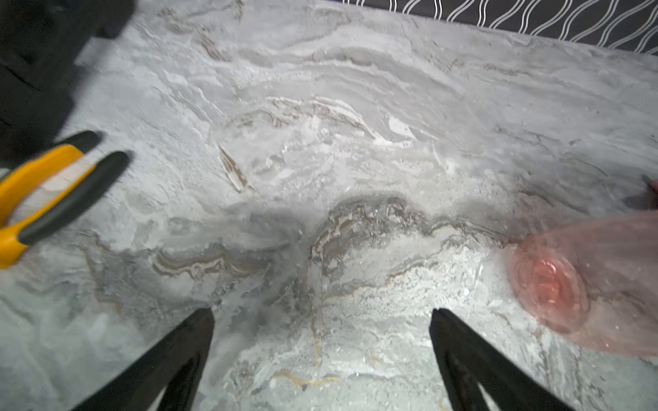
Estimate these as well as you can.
Projected onto the approach axis, the distance from the fingertips to the translucent pink plastic bottle at <583, 269> comes to 104 mm.
The TCP must translate sideways to align with the translucent pink plastic bottle at <583, 269>, by 250 mm to the right.
